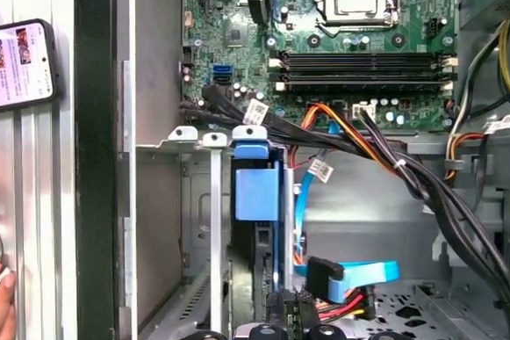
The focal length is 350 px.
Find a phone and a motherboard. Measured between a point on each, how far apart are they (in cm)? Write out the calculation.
Phone: at (22, 55), depth ≈ 32.9 cm
Motherboard: at (350, 33), depth ≈ 30.9 cm
Offset in the image plane ≈ 31.0 cm
Depth offset = 32.9 - 30.9 = 2.0 cm
Total distance = sqrt(offset in the image plane^2 + depth offset^2) = sqrt(31.0^2 + 2.0^2) = 31.1 cm
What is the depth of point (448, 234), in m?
0.21
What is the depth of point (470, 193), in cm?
26.8
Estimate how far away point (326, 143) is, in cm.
25.9
